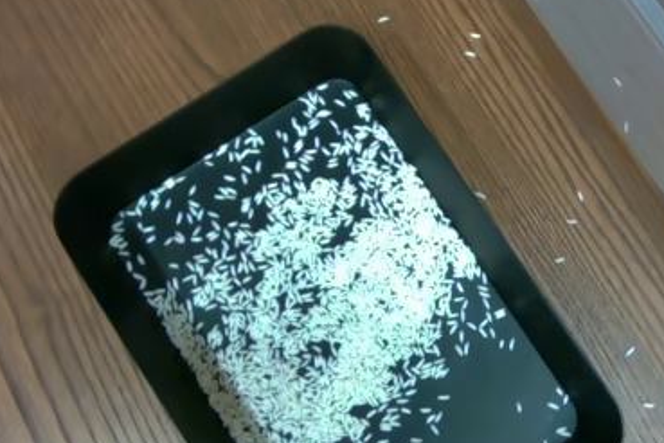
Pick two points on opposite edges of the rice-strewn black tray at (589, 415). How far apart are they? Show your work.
Physical size ≈ 19.9 cm
Edge pixels: (180, 431), (497, 228)
Apparent size = sqrt((497 - 180)^2 + (431 - 228)^2) = 376 px
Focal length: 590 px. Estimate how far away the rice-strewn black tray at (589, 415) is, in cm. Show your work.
Depth = focal length * physical size / apparent size = 590 * 19.9 / 376 = 31.2 cm
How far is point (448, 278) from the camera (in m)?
0.33
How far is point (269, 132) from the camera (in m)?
0.34
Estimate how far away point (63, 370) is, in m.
0.33
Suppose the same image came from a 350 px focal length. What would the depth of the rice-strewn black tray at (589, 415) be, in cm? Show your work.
Depth = focal length * physical size / apparent size = 350 * 19.9 / 376 = 18.5 cm
